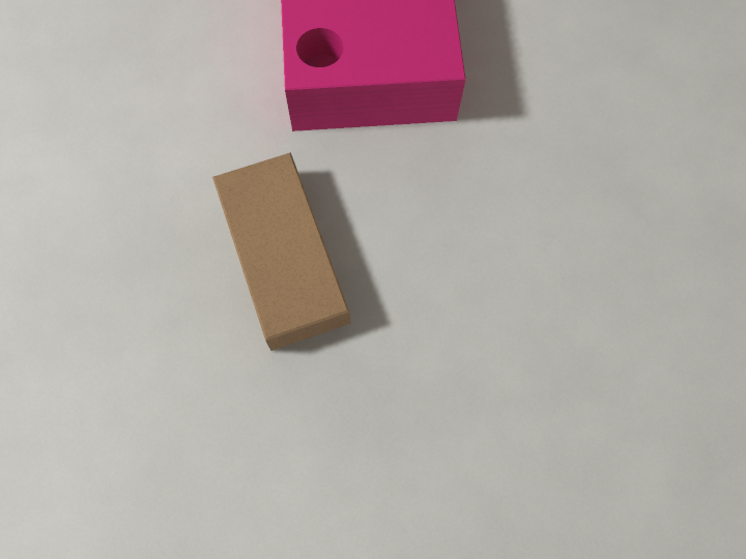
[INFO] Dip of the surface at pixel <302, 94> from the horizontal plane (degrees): 89°
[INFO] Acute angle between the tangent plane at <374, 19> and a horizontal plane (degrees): 0°
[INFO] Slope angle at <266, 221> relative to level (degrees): 0°
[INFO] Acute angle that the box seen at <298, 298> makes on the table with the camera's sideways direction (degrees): 70°
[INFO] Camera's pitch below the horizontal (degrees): 71°
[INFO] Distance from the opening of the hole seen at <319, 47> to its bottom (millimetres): 17 mm
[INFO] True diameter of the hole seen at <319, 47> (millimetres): 19 mm
